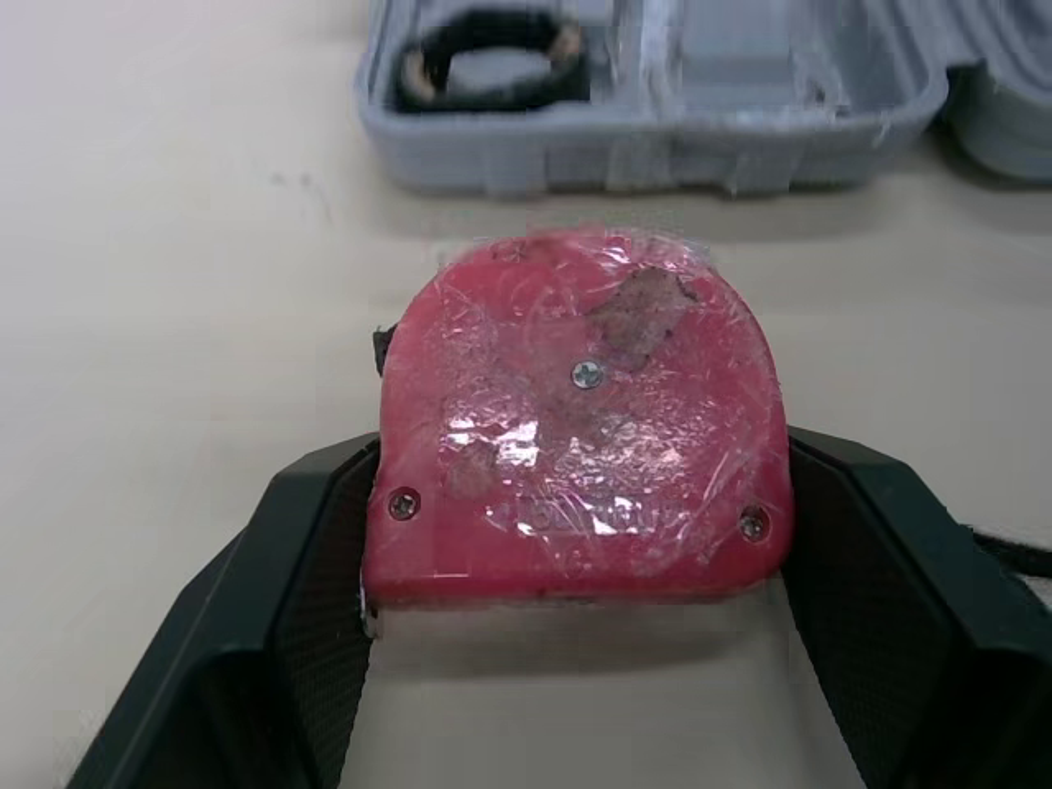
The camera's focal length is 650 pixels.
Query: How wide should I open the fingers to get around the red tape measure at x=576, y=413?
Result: ~6 centimetres
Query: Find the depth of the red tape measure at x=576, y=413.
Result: ~9 centimetres
